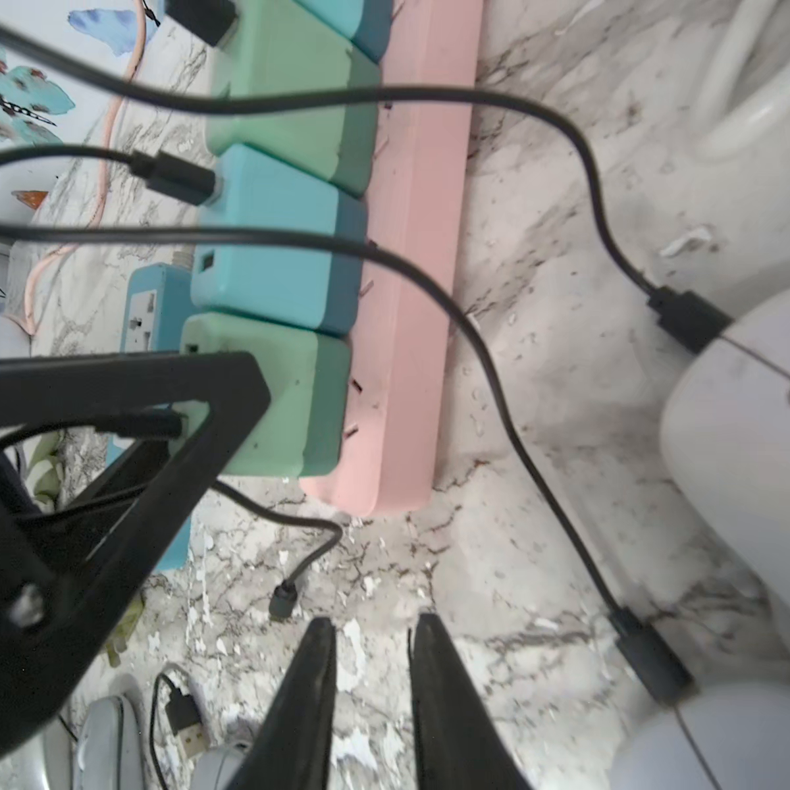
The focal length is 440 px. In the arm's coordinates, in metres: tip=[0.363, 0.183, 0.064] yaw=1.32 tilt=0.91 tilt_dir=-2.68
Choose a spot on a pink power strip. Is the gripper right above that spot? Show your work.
Pink power strip: pixel (382, 478)
Spot straight below the gripper: (479, 594)
Gap right in the image ≈ -0.012 m
Gap up in the image ≈ 0.033 m
Image right, in the arm's axes = (cos(yaw), sin(yaw)) = (cos(1.32), sin(1.32)) = (0.248, 0.969)
Image up, in the arm's axes = (-sin(yaw), cos(yaw)) = (-0.969, 0.248)
Move = gap right × image right + gap up × image up = -0.012 × (0.248, 0.969) + 0.033 × (-0.969, 0.248) = (-0.035, -0.003) m
Goal = tip + move = (0.363, 0.183) + (-0.035, -0.003) = (0.328, 0.180) m
Distance to move = √((-0.035)² + (-0.003)²) = 0.035 m
Lined up (within 0.02 m)? 0.035 ≥ 0.02, so no
